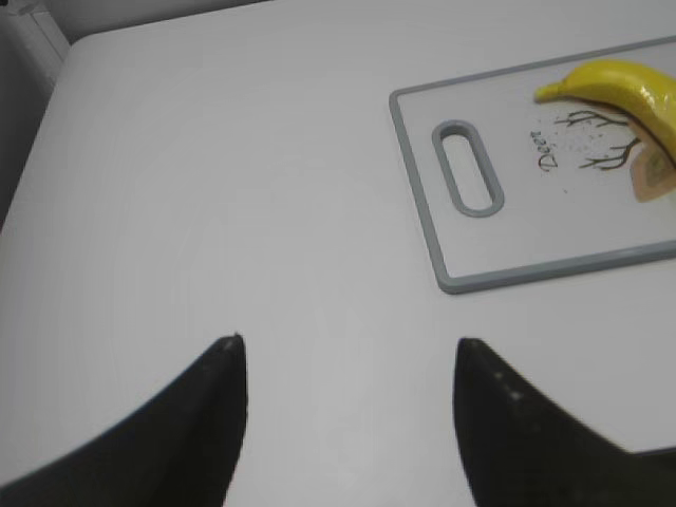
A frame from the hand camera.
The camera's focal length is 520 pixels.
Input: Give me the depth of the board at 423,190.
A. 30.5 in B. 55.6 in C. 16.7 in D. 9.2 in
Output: C.
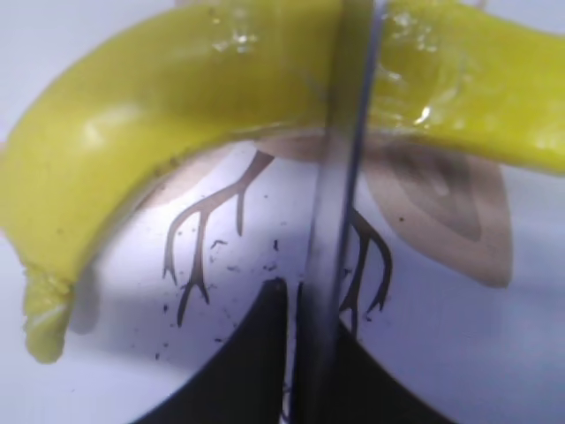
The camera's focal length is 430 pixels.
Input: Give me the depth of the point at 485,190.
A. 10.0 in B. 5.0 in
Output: B.
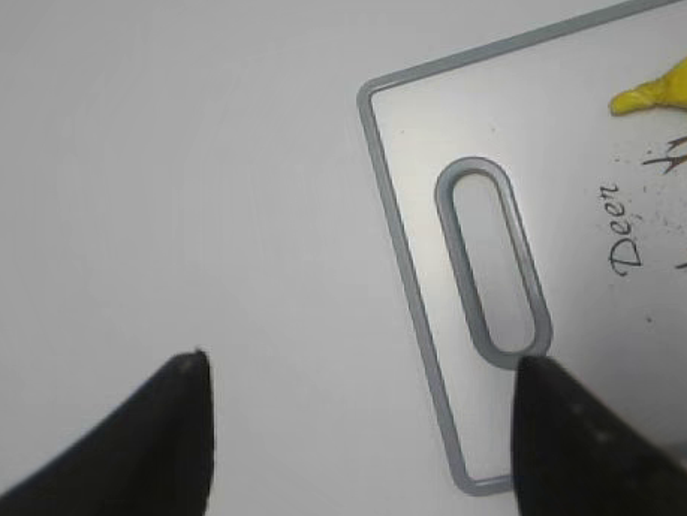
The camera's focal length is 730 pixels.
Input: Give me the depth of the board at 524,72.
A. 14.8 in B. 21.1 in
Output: A.
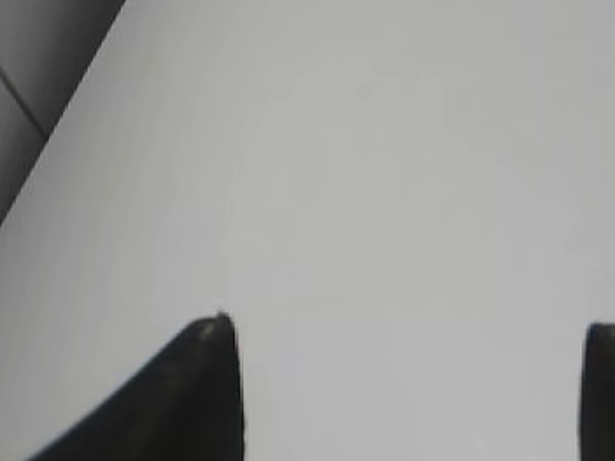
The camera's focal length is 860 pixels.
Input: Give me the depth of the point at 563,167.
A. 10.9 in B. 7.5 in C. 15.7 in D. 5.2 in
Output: C.
